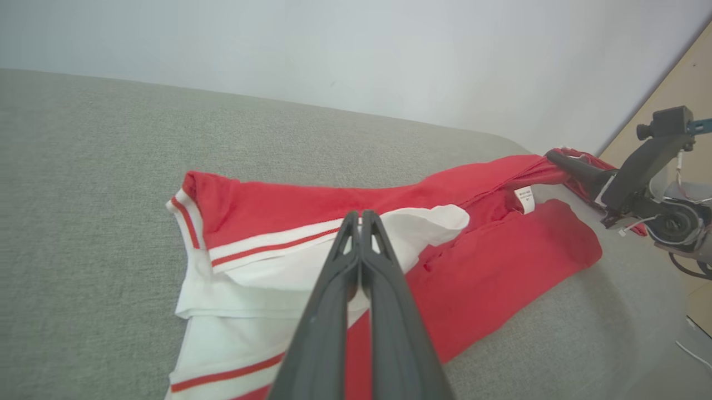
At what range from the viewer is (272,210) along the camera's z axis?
210 millimetres

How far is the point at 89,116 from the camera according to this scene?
0.810 ft

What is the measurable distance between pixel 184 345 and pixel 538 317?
0.919 feet

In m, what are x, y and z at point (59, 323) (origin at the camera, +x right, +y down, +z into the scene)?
(-0.154, 0.057, 0.129)

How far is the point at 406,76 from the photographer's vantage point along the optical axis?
667 mm

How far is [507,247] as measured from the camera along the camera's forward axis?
27.5 centimetres

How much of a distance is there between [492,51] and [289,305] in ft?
2.729

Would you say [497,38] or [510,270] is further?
[497,38]

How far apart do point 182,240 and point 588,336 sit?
36.1cm

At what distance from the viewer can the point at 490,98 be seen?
2.625 feet

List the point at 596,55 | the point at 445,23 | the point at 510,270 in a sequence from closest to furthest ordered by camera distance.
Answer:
1. the point at 510,270
2. the point at 445,23
3. the point at 596,55

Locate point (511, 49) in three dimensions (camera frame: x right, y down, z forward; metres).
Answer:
(0.423, -0.449, 0.720)

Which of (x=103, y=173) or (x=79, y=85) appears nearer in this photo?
(x=103, y=173)

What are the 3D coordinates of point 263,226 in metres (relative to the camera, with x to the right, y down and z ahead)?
(-0.068, 0.010, 0.197)

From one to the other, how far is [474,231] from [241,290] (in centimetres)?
21.6

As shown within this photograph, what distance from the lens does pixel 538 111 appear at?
905 mm

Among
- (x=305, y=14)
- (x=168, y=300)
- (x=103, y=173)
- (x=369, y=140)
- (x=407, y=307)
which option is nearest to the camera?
(x=407, y=307)

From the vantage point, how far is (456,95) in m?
0.754

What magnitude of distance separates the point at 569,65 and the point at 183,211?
1120 mm

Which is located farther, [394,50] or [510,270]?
[394,50]

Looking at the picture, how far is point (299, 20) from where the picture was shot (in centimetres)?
51.8

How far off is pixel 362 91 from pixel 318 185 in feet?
1.556

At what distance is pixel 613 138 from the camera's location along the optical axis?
3.881 feet
